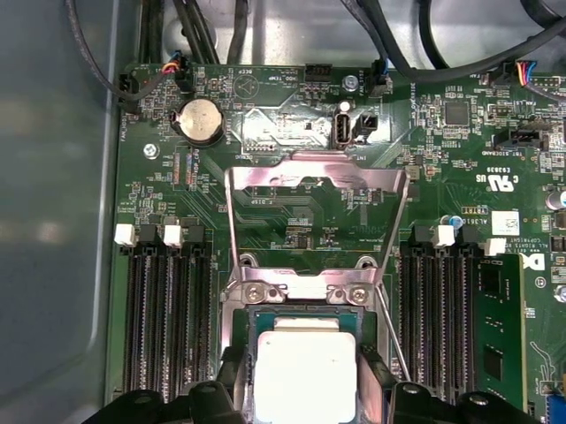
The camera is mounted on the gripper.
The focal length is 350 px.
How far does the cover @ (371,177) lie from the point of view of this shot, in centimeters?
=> 16.3 centimeters
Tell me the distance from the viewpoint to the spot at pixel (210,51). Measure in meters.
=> 0.182 meters
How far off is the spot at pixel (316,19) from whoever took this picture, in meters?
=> 0.187 meters
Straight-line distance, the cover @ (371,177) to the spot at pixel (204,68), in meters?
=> 0.096 meters
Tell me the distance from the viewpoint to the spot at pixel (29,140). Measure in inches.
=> 4.4 inches
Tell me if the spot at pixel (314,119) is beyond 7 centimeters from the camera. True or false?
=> True
